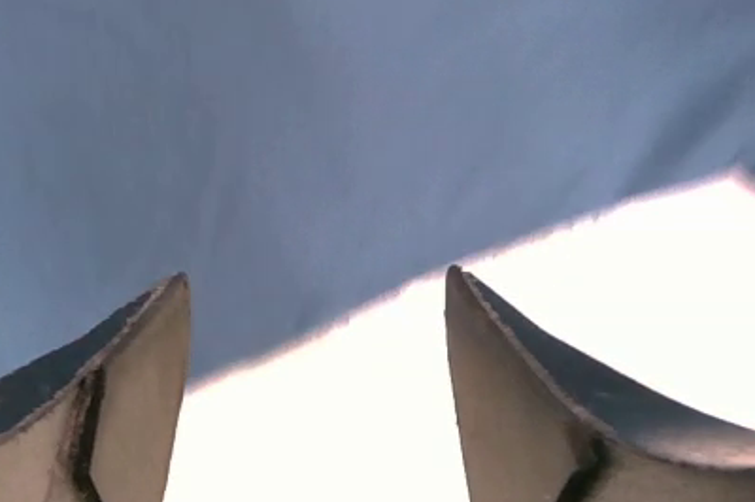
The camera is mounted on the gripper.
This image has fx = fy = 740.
Determine how far the end effector tips are from the cloth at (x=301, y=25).
17.6 centimeters
